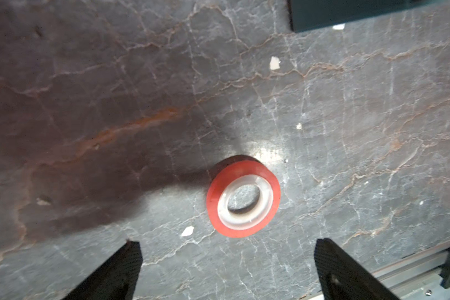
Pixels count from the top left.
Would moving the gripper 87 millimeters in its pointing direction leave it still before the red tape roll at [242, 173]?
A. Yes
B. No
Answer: B. No
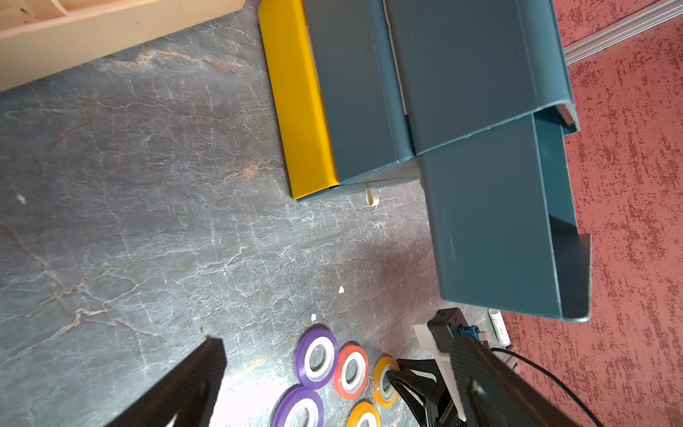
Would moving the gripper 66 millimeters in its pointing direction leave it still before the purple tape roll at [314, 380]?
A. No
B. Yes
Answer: B. Yes
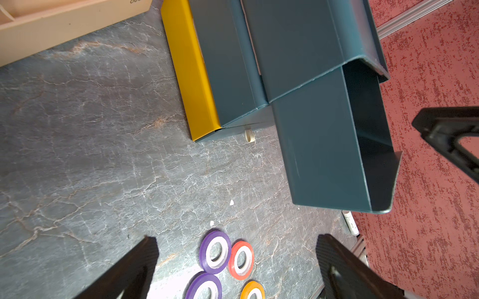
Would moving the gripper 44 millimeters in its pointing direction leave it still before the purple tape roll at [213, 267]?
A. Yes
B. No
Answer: A. Yes
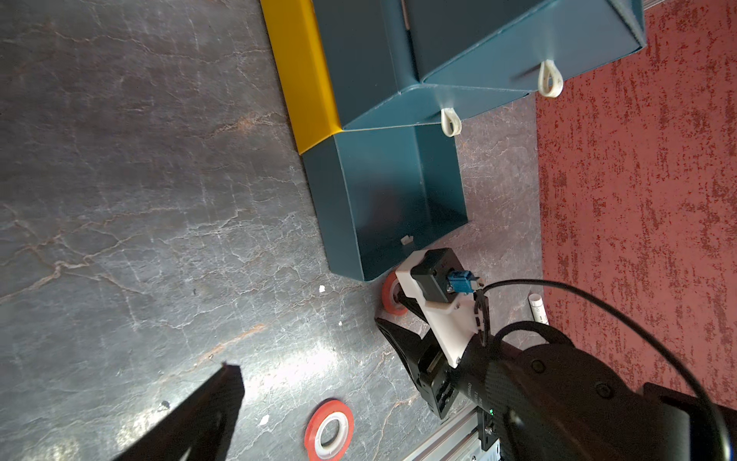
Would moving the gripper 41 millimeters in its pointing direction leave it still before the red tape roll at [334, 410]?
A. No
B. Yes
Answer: B. Yes
